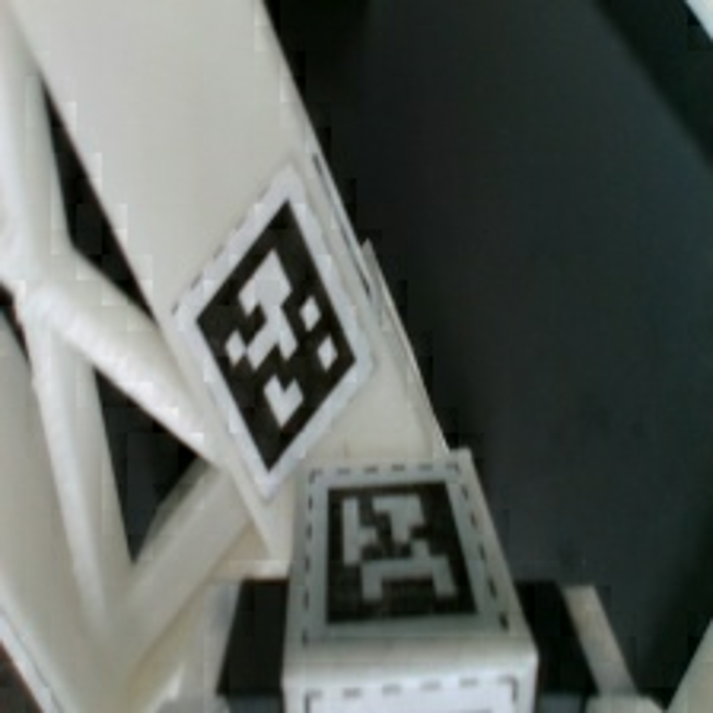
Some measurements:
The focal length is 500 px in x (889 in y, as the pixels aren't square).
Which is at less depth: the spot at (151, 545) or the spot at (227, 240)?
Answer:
The spot at (227, 240).
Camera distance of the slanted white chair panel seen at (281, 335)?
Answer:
3.4in.
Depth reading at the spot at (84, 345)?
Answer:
3.7in.
